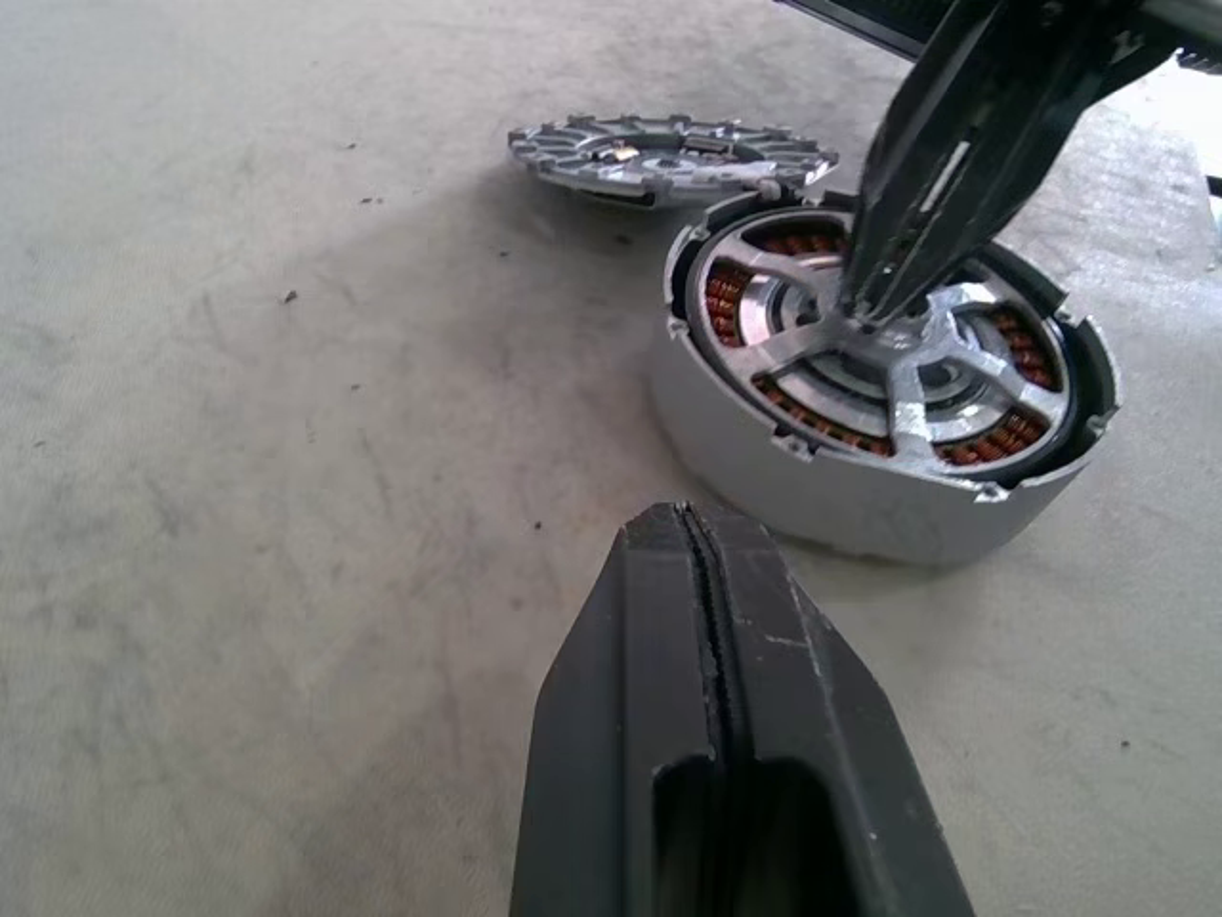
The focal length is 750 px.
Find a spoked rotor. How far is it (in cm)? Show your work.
Location: (669, 155)
Edge pixels: (520, 162), (837, 162)
Apparent size = 837 - 520 = 317 px
True size: about 8.7 cm
Distance from the camera = focal length * true size / apparent size = 750 * 8.7 / 317 = 20.6 cm
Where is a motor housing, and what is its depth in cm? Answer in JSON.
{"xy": [879, 392], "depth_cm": 14.3}
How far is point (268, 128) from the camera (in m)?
0.21
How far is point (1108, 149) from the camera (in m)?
0.26
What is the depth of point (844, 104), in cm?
26.6
